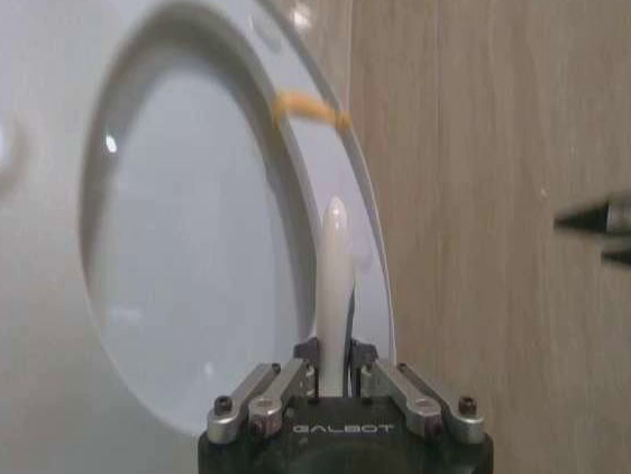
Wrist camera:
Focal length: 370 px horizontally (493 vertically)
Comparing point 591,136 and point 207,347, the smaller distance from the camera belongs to point 207,347.
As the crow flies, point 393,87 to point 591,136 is 41.5 cm.
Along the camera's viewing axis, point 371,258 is 38.7 cm out.
